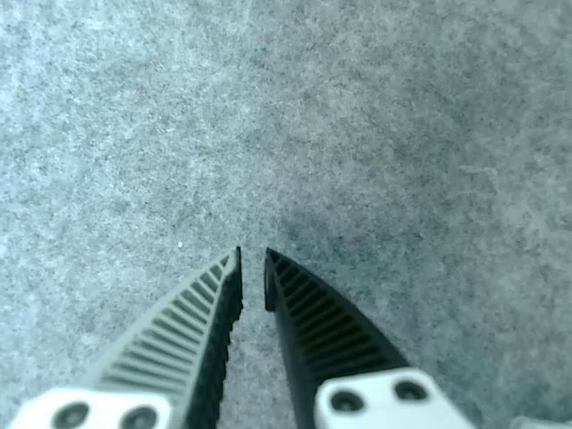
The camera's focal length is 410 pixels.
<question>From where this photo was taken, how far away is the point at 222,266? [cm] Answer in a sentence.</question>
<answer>The camera is separated from the point at 222,266 by 12.1 cm.</answer>
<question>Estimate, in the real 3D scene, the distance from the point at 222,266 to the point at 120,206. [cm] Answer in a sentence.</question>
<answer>The distance separating the point at 222,266 and the point at 120,206 is roughly 5.7 cm.</answer>
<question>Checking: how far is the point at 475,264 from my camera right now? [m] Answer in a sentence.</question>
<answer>The range from the camera to the point at 475,264 is 0.165 m.</answer>
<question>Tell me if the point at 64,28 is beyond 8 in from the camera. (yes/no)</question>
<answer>no</answer>
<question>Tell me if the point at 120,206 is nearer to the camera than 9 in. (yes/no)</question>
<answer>yes</answer>
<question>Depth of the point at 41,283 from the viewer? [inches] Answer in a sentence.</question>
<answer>The depth of the point at 41,283 is 6.0 in.</answer>
